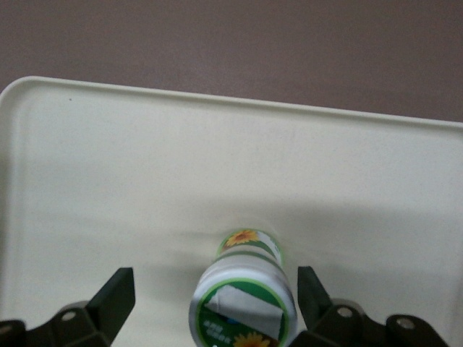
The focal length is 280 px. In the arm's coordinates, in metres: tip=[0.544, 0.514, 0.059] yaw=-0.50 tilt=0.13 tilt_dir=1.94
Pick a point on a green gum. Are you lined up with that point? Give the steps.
Green gum: pixel (242, 307)
Going straight down, the gripper lands at: (217, 269)
Gap right in the image ≈ 0.016 m
Gap up in the image ≈ -0.010 m
Image right, in the arm's axes = (cos(yaw), sin(yaw)) = (cos(-0.50), sin(-0.50)) = (0.878, -0.479)
Image up, in the arm's axes = (-sin(yaw), cos(yaw)) = (0.479, 0.878)
Move = gap right · image right + gap up · image up = 0.016 · (0.878, -0.479) + (-0.010) · (0.479, 0.878) = (0.009, -0.016) m
New position = tip + move = (0.544, 0.514) + (0.009, -0.016) = (0.553, 0.498) m
Length of the move = √(0.009² + (-0.016)²) = 0.018 m
Lined up (within 0.02 m)? 0.018 < 0.02, so yes
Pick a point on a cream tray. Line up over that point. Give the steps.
Cream tray: pixel (108, 144)
Going straight down, the gripper lands at: (217, 269)
Gap right in the image ≈ -0.101 m
Gap up in the image ≈ 0.076 m
Image right, in the arm's axes = (cos(yaw), sin(yaw)) = (cos(-0.50), sin(-0.50)) = (0.878, -0.479)
Image up, in the arm's axes = (-sin(yaw), cos(yaw)) = (0.479, 0.878)
Move = gap right · image right + gap up · image up = -0.101 · (0.878, -0.479) + 0.076 · (0.479, 0.878) = (-0.052, 0.115) m
New position = tip + move = (0.544, 0.514) + (-0.052, 0.115) = (0.492, 0.629) m
Length of the move = √((-0.052)² + 0.115²) = 0.126 m
Lined up before moving (within 0.02 m)? 0.126 ≥ 0.02, so no
